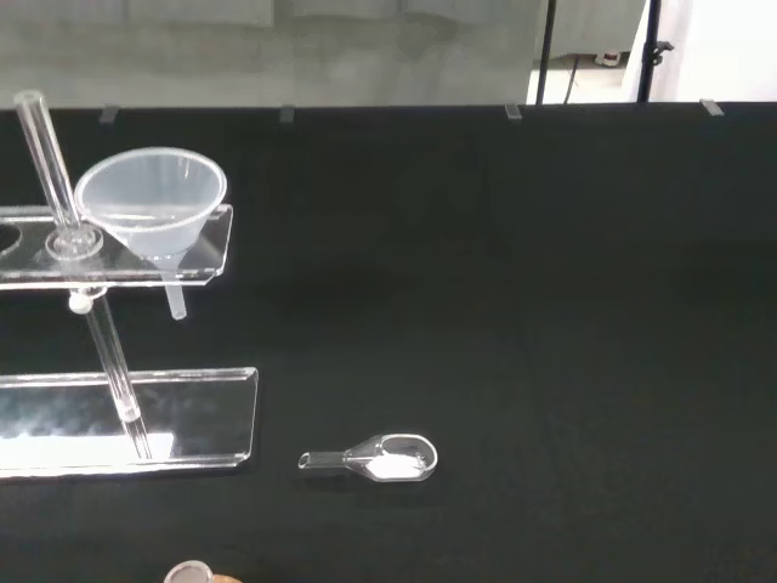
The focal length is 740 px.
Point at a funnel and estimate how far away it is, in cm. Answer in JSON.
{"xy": [152, 201], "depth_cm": 49.7}
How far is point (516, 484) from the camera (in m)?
0.575
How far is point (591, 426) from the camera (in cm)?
62.0
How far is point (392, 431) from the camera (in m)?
0.609
